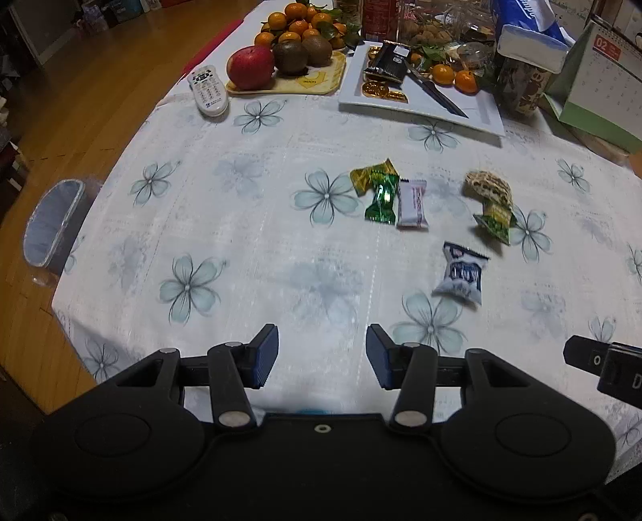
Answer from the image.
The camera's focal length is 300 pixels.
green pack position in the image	497,221
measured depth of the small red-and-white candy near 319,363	Not visible
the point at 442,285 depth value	10.7 inches
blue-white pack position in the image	461,276
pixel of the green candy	380,197
